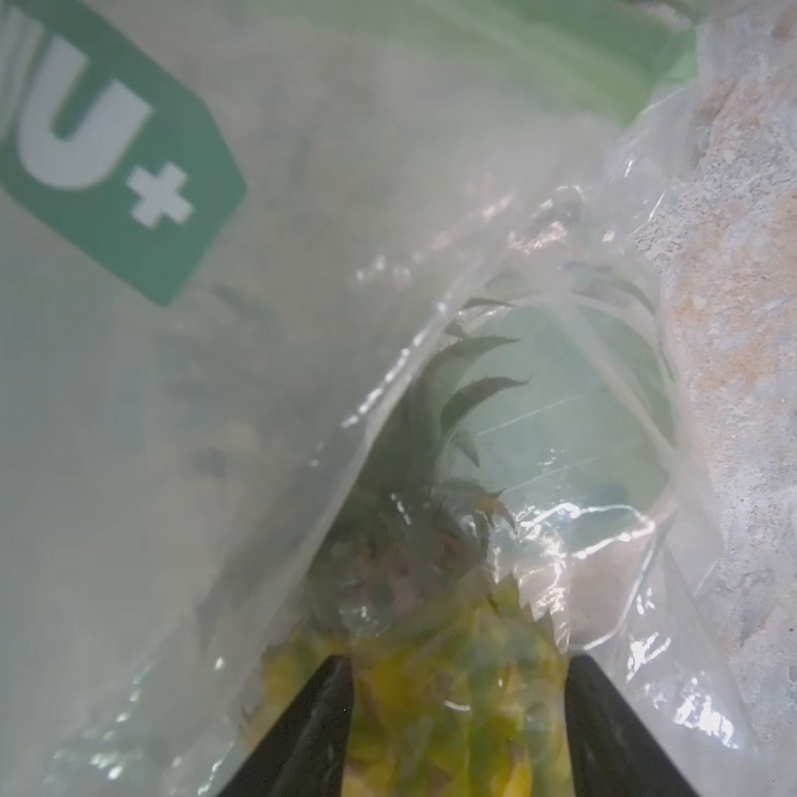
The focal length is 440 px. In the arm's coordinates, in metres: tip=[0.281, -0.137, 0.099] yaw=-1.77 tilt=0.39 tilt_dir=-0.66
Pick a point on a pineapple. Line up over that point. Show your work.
Pineapple: pixel (451, 728)
Where the gripper would land: (424, 526)
Gap right in the picture ≈ -0.002 m
Gap up in the picture ≈ -0.014 m
Picture right, in the arm's axes = (cos(yaw), sin(yaw)) = (cos(-1.77), sin(-1.77)) = (-0.198, -0.980)
Picture up, in the arm's axes = (-sin(yaw), cos(yaw)) = (0.980, -0.198)
Move = gap right * picture right + gap up * picture up = -0.002 * (-0.198, -0.980) + (-0.014) * (0.980, -0.198) = (-0.013, 0.005) m
Target = tip + move = (0.281, -0.137) + (-0.013, 0.005) = (0.268, -0.132) m
Distance to move = sqrt((-0.013)^2 + 0.005^2) = 0.014 m
Lined up before moving (within 0.02 m)? 0.014 < 0.02, so yes
